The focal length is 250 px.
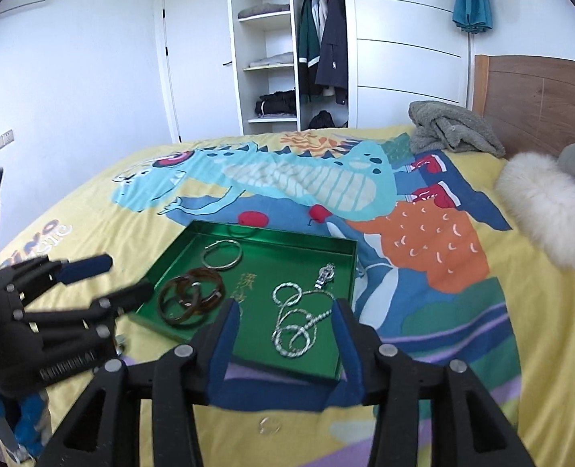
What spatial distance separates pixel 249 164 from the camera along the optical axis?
0.735 metres

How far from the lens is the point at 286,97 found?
1485mm

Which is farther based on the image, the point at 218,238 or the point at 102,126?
the point at 102,126

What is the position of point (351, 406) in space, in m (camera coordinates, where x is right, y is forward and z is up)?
(0.065, 0.199, -0.174)

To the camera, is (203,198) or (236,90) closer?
(203,198)

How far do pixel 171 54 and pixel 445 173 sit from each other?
258.8cm

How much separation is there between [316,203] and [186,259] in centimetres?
26.9

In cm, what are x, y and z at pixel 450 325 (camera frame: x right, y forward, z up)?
(19.8, 23.6, -11.1)

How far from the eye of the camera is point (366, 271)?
0.344 metres

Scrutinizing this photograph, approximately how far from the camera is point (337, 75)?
121.1 centimetres

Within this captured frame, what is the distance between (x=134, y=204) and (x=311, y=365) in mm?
612

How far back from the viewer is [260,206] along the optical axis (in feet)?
1.699

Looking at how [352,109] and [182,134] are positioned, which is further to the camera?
[182,134]

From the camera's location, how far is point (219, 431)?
0.187m

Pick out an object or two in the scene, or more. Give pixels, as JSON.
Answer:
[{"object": "sparkling silver chain", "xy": [295, 321]}]

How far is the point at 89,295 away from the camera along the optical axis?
33.4 cm

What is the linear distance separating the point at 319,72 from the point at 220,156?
35.02 inches

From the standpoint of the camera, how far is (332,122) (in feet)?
5.163
